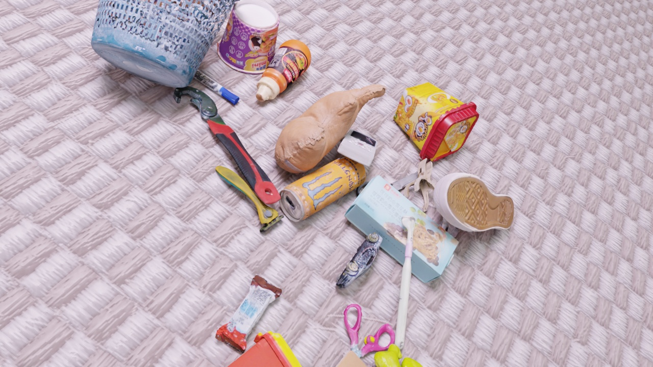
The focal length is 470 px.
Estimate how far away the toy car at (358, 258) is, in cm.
69.5
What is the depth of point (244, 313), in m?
0.598
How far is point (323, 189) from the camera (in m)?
0.716
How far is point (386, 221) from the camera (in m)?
0.716
